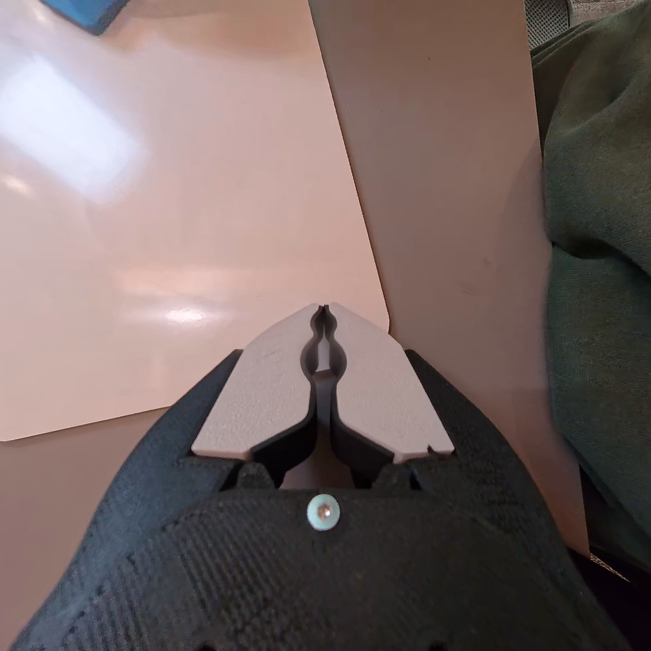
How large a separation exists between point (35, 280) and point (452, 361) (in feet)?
0.785

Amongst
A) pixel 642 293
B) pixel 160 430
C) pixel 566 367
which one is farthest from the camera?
pixel 566 367

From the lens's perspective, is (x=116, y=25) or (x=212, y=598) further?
(x=116, y=25)

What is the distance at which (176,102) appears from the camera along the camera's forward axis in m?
0.169

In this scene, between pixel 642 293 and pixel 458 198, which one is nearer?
pixel 642 293

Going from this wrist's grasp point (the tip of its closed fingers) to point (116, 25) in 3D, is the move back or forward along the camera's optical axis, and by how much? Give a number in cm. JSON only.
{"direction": "forward", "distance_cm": 3.3}

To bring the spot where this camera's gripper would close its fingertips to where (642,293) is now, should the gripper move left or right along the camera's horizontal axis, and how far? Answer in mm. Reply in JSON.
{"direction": "right", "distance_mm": 128}

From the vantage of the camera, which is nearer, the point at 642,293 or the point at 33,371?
the point at 642,293

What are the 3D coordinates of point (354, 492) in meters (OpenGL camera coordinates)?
(0.006, -0.032, -0.053)

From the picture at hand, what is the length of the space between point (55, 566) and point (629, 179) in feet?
1.055

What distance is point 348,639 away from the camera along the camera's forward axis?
1.46 inches

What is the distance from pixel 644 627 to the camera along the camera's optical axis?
11.3 cm

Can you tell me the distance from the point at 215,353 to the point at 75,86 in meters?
0.196

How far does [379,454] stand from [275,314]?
0.101m

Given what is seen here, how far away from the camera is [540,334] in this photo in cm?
14.4

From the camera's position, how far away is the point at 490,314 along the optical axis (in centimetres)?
14.6

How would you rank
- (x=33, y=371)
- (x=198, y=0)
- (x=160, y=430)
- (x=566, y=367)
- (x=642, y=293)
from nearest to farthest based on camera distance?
(x=160, y=430)
(x=642, y=293)
(x=566, y=367)
(x=33, y=371)
(x=198, y=0)

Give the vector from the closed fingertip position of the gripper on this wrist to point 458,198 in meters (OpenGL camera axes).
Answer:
(0.076, 0.063, -0.010)

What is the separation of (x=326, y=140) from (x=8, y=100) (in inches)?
8.10

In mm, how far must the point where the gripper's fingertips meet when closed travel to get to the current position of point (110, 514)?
110

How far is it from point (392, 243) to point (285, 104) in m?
0.109

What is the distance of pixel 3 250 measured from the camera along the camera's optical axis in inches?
6.34

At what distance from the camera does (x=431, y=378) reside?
85mm

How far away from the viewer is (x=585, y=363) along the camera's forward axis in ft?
0.406

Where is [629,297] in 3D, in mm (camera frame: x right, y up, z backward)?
(126, 12, -113)

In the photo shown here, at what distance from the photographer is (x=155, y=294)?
0.154 m

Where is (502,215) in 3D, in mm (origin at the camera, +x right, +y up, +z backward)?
(99, 61, -153)
